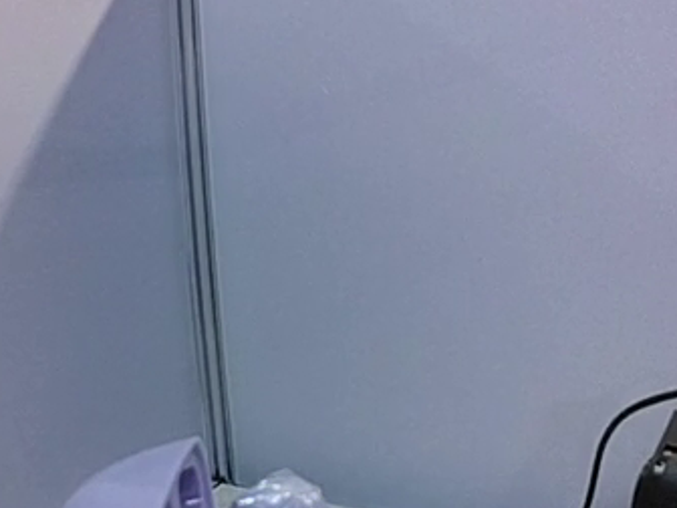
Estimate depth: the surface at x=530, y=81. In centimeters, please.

80.7 cm

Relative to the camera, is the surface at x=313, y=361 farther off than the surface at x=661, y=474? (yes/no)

Yes

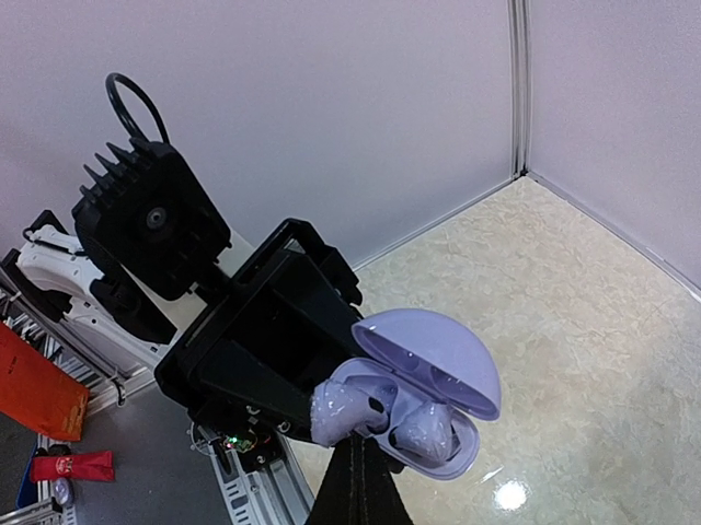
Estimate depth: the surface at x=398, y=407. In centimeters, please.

9.5 cm

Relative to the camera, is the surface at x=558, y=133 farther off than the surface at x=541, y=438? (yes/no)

Yes

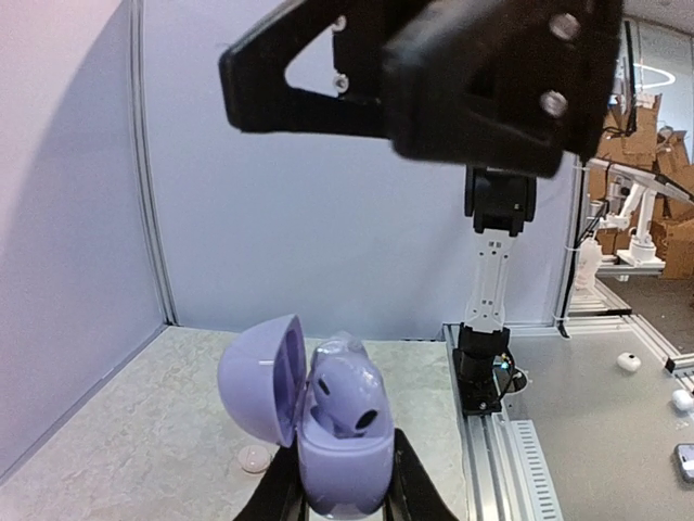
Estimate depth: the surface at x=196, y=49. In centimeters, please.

72.7 cm

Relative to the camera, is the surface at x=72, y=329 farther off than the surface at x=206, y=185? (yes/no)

No

